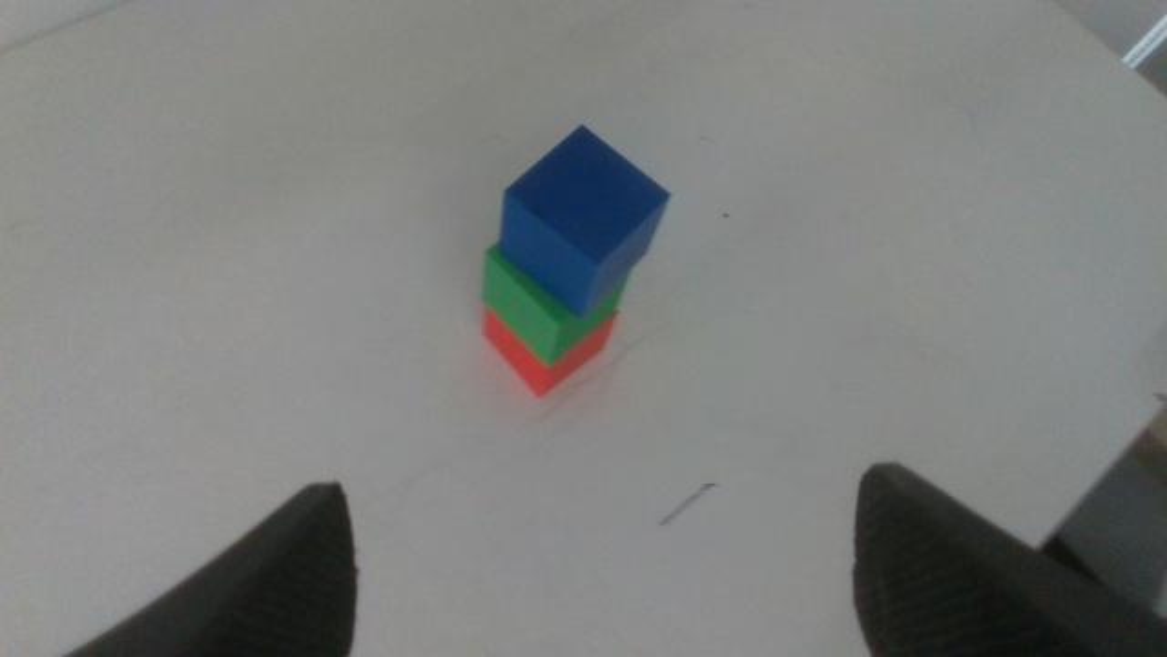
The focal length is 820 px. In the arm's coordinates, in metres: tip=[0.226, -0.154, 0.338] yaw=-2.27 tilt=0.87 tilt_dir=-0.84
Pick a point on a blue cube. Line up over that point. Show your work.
Blue cube: pixel (580, 203)
Going straight down, the gripper lands: below the image
Error right in the image ≈ 0.023 m
Error up in the image ≈ 0.181 m
Image right, in the arm's axes = (cos(yaw), sin(yaw)) = (cos(-2.27), sin(-2.27)) = (-0.644, -0.765)
Image up, in the arm's axes = (-sin(yaw), cos(yaw)) = (0.765, -0.644)
Move = error right · image right + error up · image up = 0.023 · (-0.644, -0.765) + 0.181 · (0.765, -0.644) = (0.124, -0.134) m
New position = tip + move = (0.226, -0.154) + (0.124, -0.134) = (0.350, -0.288) m
Distance to move = √(0.124² + (-0.134)²) = 0.183 m
Lined up already (within 0.02 m)? 0.183 ≥ 0.02, so no
